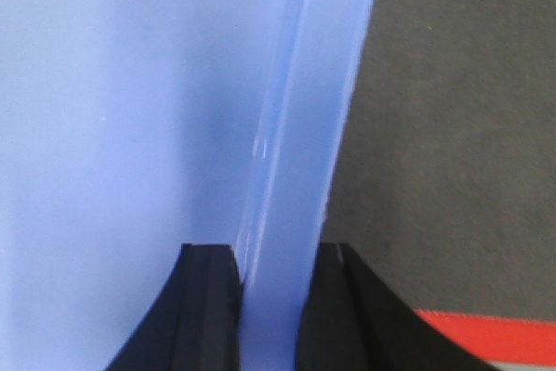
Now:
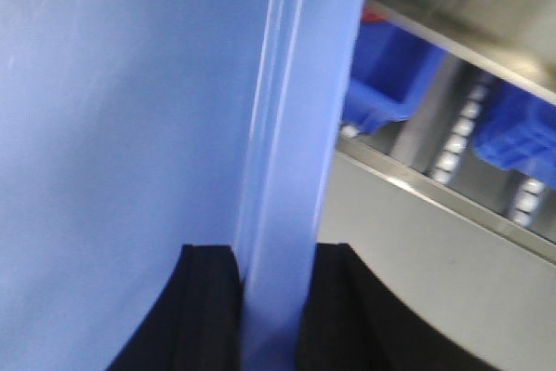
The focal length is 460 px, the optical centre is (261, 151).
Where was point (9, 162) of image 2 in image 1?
[150, 243]
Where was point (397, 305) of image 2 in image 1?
on the gripper
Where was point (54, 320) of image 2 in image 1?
out of view
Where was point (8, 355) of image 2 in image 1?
out of view
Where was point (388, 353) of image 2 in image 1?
on the gripper
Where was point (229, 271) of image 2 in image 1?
on the gripper
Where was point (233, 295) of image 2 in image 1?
on the gripper
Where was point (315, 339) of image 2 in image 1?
on the gripper
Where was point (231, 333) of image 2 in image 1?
on the gripper
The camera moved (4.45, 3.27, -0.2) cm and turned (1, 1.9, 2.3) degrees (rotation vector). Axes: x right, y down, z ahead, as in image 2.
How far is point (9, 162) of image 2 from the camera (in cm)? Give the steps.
In image 1: (150, 243)
Lens distortion: small
Without the rotation = (150, 243) rotated by (-1, -1.9, -2.3) degrees = (137, 257)
Disparity in x = 137 - 9 = 128 px
Pixels from centre = 137 - 261 = -124 px
Depth = (focal length · move right - pixels from centre · move ahead) / disparity = (460 · 4.45 - (-124) · (-0.2)) / 128 = (2047 - 24.8) / 128 = 2022.2 / 128 = 15.8 cm
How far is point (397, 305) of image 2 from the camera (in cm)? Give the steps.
In image 1: it moves with the camera, so can't triangulate
Estimated depth ≈ 8.3 cm
